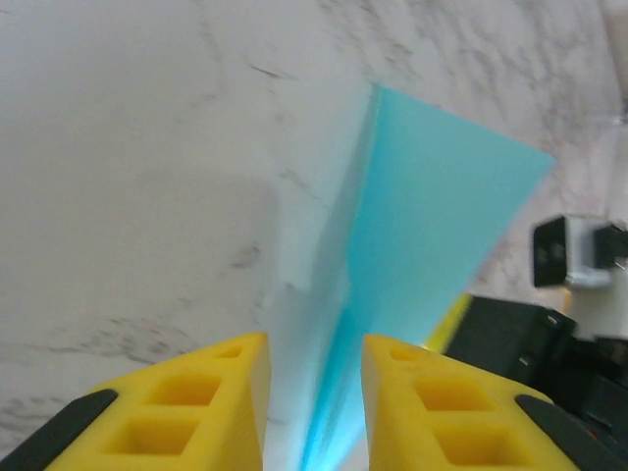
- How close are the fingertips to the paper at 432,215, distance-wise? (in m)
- About 0.092 metres from the paper at 432,215.
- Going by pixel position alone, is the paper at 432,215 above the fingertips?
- Yes.
